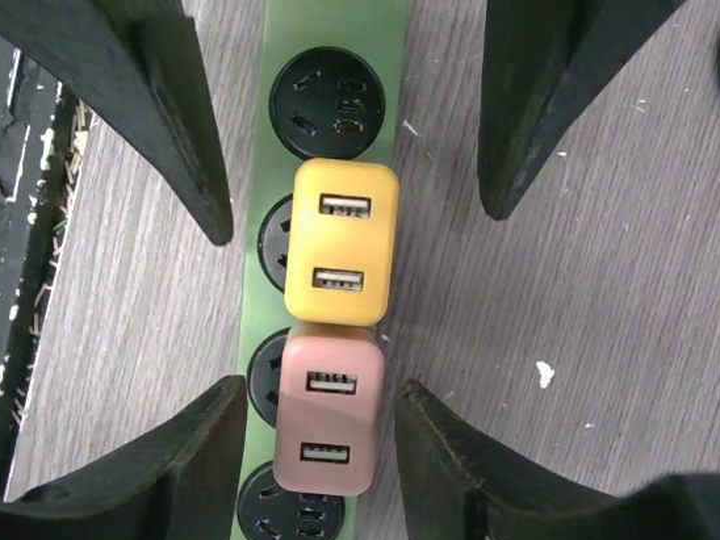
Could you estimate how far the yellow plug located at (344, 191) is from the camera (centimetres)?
It's roughly 14 centimetres from the lens.
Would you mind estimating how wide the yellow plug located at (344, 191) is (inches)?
I'd put it at 1 inch.
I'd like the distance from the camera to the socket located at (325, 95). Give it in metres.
Looks like 0.18 metres.
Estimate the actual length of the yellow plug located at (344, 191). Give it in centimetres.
close to 4 centimetres
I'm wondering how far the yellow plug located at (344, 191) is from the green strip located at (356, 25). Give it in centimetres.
~7 centimetres
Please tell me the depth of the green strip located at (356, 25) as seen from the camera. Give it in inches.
7 inches.
